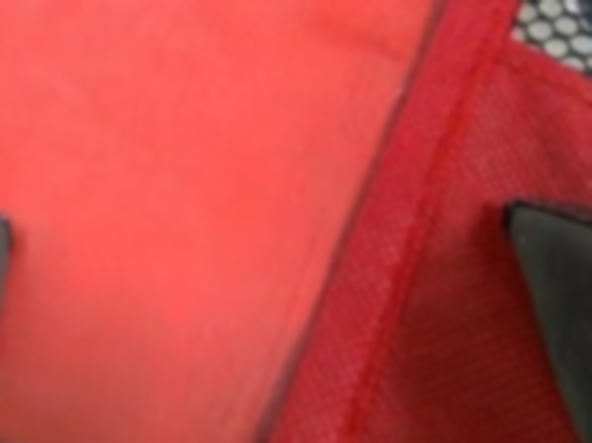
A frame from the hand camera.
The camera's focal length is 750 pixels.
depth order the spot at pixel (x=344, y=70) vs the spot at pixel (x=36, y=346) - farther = The spot at pixel (x=344, y=70)
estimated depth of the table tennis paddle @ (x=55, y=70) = 0.11 m
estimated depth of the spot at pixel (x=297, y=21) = 0.12 m
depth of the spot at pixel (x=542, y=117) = 0.12 m
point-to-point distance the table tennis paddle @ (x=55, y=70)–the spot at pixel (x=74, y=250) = 0.03 m
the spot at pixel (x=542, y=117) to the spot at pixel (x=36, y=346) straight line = 0.08 m
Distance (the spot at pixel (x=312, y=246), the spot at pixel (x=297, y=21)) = 0.04 m
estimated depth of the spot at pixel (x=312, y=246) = 0.11 m
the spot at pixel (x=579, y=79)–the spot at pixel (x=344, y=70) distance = 0.04 m
